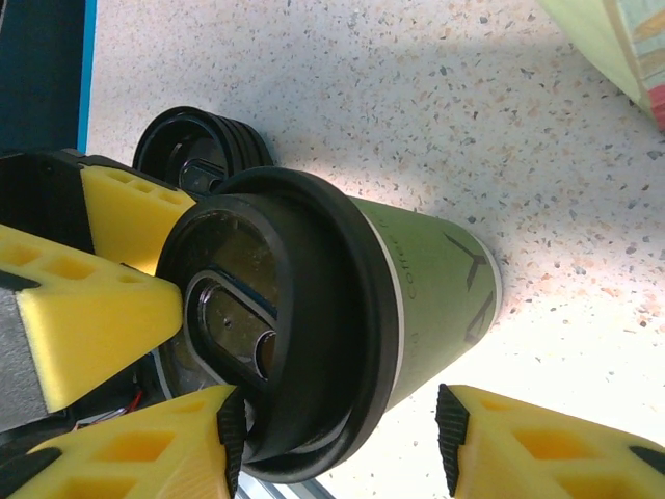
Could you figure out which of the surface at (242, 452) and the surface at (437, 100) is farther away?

the surface at (437, 100)

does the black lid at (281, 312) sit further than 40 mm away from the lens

yep

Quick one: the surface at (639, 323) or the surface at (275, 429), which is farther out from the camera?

the surface at (639, 323)

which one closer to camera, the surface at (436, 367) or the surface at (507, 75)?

the surface at (436, 367)

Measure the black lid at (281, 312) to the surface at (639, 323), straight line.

approximately 139 mm

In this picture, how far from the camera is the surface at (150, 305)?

approximately 111 mm

